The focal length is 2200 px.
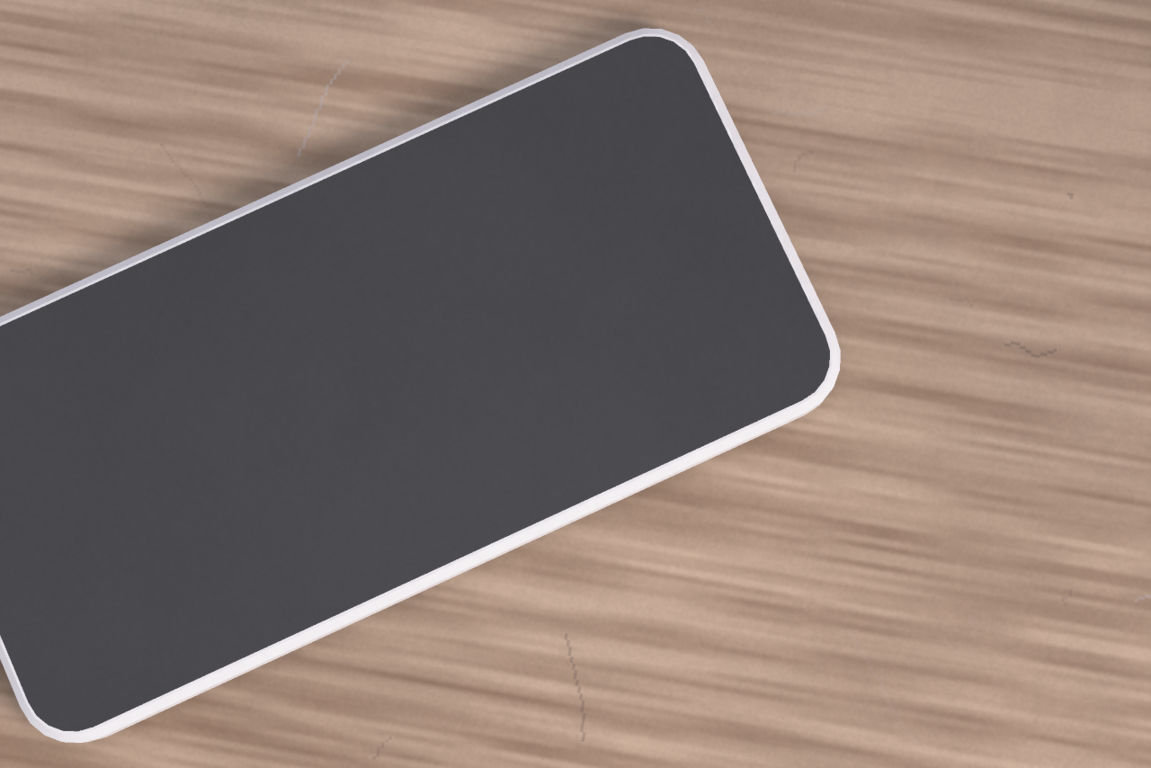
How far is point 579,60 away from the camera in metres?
0.396

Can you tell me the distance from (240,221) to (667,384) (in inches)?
3.22

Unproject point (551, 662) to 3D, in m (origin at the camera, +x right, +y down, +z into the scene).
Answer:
(-0.004, 0.049, 0.389)

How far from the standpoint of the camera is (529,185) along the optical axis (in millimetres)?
392

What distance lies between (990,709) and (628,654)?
6.4cm

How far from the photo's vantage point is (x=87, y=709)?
1.254ft

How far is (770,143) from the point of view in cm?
40.1

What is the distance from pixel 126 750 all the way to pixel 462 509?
74mm

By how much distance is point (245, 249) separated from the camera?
15.45 inches

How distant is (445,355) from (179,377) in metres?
0.047

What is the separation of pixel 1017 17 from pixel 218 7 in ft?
0.482

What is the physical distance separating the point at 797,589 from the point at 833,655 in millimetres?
13

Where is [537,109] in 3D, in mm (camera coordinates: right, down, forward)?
(-7, -49, 394)

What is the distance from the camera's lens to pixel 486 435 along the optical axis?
387 millimetres

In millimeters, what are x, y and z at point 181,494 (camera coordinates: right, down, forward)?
(-69, 19, 387)

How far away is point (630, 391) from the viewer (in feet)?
1.270

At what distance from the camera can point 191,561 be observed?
38.5cm

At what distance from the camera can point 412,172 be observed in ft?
1.291
